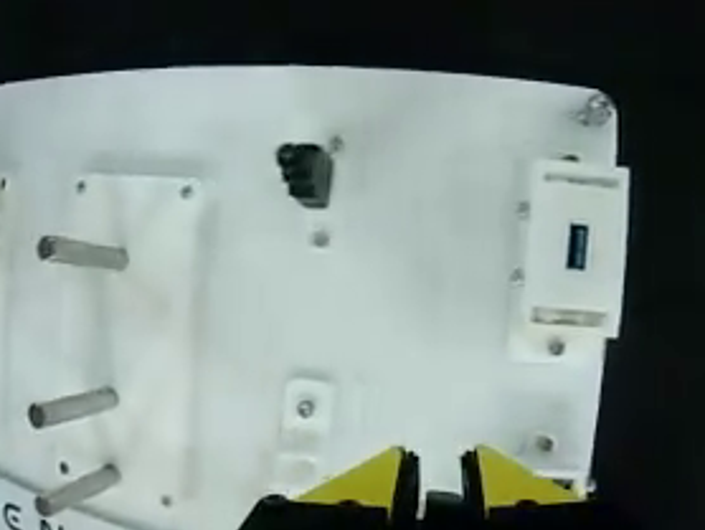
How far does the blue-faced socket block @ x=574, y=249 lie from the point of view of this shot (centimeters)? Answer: It's about 13.5 cm away.
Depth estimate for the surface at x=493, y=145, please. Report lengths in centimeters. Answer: Depth: 16.2 cm.
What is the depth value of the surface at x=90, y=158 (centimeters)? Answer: 19.3 cm or so.
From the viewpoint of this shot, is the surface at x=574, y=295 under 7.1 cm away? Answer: no
